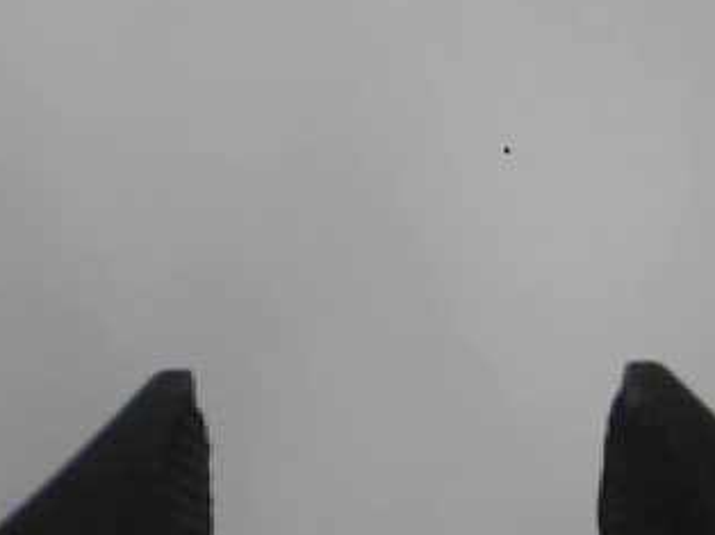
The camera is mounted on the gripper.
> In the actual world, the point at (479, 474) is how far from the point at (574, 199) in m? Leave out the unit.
0.101
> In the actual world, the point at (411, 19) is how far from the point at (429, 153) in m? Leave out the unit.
0.048
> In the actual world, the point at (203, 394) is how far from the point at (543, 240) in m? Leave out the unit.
0.128
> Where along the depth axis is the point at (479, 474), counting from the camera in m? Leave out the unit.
0.391
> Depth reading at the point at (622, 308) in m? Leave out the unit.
0.395
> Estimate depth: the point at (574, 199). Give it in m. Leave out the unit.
0.394
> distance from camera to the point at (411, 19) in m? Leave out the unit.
0.388
